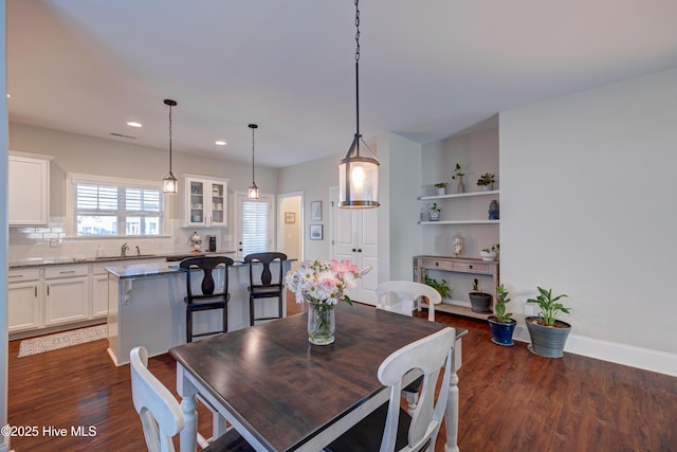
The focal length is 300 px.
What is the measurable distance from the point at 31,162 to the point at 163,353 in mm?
3087

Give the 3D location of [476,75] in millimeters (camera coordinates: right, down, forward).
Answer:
(1294, -1408, 2826)

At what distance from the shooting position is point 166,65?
2.61 metres

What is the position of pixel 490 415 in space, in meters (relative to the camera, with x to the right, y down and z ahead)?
(1.08, 1.35, 2.15)

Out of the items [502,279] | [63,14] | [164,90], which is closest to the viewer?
[63,14]

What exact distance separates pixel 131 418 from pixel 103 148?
4.24m

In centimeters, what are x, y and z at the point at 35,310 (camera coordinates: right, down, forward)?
(-366, 102, 364)

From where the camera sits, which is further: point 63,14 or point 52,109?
point 52,109

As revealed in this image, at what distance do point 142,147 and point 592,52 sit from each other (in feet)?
19.6

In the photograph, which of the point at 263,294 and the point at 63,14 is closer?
the point at 63,14

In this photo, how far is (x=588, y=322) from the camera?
3.14 metres

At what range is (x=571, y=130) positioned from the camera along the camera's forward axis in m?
3.23

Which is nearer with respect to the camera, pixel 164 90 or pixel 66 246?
pixel 164 90

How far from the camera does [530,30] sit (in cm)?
218

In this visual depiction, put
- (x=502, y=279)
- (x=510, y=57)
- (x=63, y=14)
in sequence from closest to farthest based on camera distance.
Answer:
(x=63, y=14)
(x=510, y=57)
(x=502, y=279)

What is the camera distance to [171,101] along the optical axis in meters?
3.33

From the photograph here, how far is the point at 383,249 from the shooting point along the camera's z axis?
450 centimetres

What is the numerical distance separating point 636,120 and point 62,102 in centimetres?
596

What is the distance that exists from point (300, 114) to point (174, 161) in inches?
117

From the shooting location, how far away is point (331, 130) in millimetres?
4359

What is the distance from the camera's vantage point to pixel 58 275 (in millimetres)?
3787

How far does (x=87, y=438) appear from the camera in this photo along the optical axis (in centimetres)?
192

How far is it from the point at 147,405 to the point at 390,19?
2452 mm
